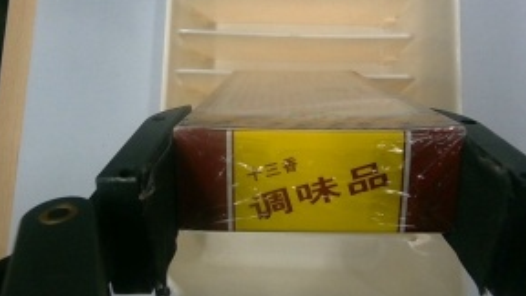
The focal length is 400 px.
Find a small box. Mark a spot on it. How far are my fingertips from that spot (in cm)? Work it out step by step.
Where the fingertips would meet: at (298, 149), depth ≈ 11.2 cm
Small box: at (313, 154), depth ≈ 8.0 cm
Forward = object depth - fingertip depth = 8.0 - 11.2 = -3.2 cm
Right of the fingertips ≈ 0.0 cm
Down from the fingertips ≈ -0.1 cm
Distance = √(forward² + right² + down²) = √((-3.2)² + 0.0² + (-0.1)²) = 3.2 cm
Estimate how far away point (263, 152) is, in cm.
8.0
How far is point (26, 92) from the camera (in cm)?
27.8
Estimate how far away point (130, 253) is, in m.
0.071
